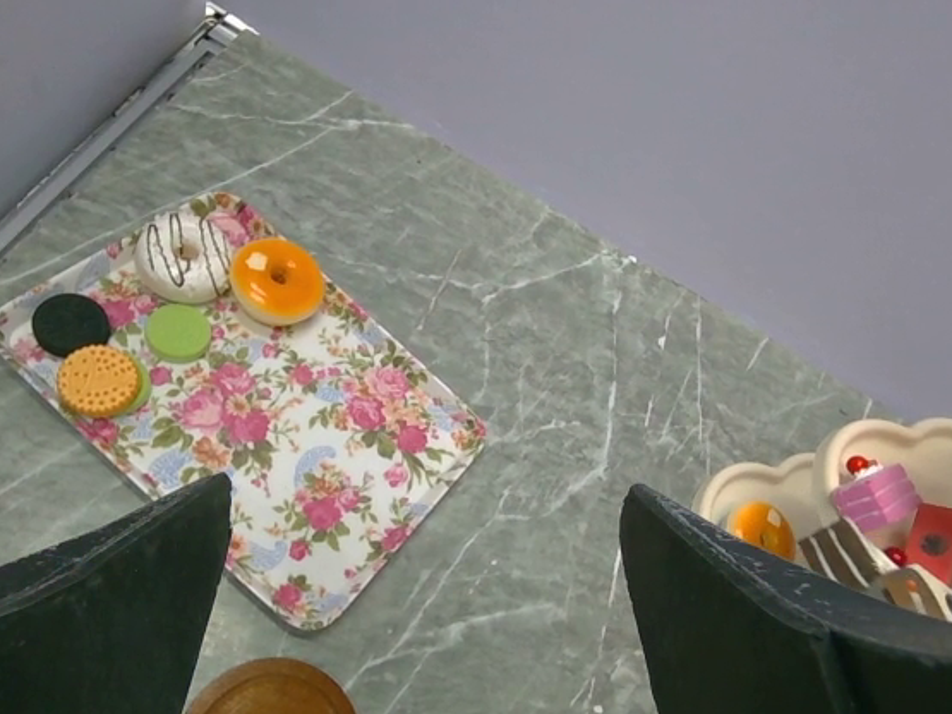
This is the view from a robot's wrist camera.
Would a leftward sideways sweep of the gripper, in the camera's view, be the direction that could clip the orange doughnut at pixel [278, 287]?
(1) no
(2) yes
2

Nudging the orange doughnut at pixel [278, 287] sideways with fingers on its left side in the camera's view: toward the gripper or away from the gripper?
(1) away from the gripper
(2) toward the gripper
2

